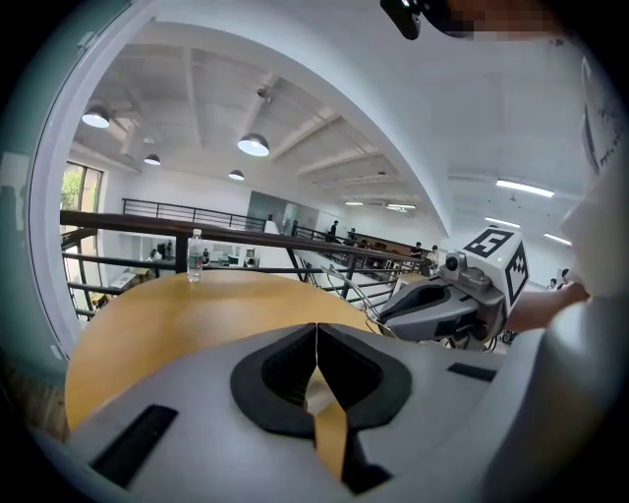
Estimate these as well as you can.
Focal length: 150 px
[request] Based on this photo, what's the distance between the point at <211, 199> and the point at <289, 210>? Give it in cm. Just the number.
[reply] 310
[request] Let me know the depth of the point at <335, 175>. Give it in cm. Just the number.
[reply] 536
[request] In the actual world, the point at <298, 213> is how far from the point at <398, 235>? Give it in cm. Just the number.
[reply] 431
